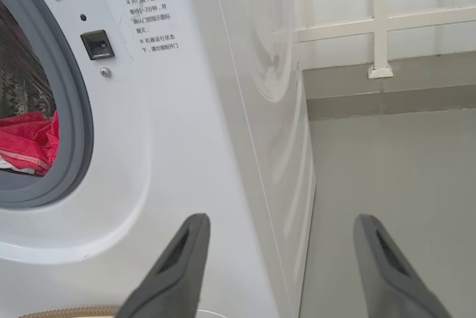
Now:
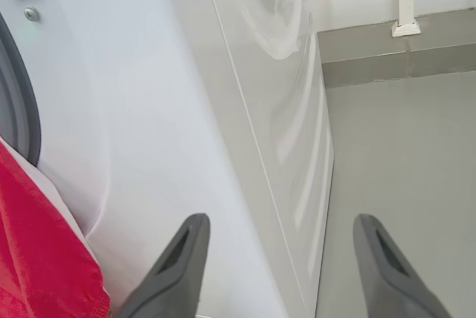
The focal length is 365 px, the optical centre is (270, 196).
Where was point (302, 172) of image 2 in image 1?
[290, 193]
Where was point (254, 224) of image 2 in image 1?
[256, 230]
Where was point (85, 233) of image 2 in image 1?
[116, 236]
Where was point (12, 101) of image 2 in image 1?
[75, 131]
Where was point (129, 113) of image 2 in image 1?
[171, 144]
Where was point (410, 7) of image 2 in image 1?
[384, 53]
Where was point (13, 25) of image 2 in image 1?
[88, 78]
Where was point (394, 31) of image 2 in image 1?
[370, 73]
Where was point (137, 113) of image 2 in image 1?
[177, 144]
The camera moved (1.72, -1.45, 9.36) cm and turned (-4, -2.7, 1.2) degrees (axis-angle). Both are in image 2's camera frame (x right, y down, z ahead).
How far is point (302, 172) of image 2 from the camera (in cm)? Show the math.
In image 1: (290, 193)
Lens distortion: small
Corrected for the turn = (290, 193) rotated by (4, 2.7, -1.2) degrees = (307, 167)
Parallax in x = 307 - 302 = 5 px, too small to triangulate
Estimated depth ≈ 47.9 cm
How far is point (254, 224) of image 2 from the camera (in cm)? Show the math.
In image 1: (256, 230)
Lens distortion: small
Corrected for the turn = (256, 230) rotated by (4, 2.7, -1.2) degrees = (274, 205)
Parallax in x = 274 - 254 = 20 px
Pixels from centre = 274 - 270 = 4 px
Depth = (focal length * move right - pixels from centre * move ahead) / parallax = (365 * 1.72 - 4 * 9.36) / 20 = (627.8 - 37.44) / 20 = 590.36 / 20 = 29.5 cm
